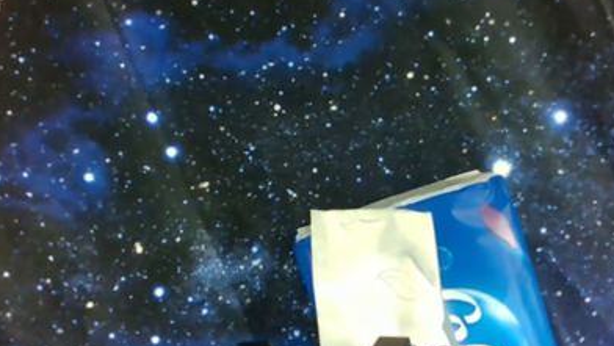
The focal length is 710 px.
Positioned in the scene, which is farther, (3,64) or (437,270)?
(3,64)

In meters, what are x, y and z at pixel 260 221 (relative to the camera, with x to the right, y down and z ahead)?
(-0.022, 0.023, 0.336)

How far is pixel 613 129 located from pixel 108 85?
0.241 m

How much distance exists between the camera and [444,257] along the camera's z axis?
0.291 meters

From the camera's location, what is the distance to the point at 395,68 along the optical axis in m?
0.336

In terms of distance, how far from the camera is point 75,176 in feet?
1.088

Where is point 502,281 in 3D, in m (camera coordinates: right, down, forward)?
(0.081, 0.045, 0.292)

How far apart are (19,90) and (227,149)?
98 millimetres

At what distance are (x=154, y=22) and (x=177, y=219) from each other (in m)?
0.092

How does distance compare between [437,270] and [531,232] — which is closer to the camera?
[437,270]

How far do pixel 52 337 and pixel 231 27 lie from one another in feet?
0.546

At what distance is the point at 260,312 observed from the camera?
1.105 ft

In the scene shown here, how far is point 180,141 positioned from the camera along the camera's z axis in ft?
1.093

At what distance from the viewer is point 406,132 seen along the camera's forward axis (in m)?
0.337

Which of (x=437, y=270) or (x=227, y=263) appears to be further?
(x=227, y=263)

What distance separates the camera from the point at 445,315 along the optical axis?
289 mm

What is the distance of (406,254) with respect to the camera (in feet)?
0.936

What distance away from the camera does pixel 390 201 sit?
1.054 ft

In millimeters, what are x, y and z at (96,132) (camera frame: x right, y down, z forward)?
(-98, -19, 331)

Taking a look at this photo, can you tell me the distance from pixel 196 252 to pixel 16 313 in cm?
8.6

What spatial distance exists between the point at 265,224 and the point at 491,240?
106mm
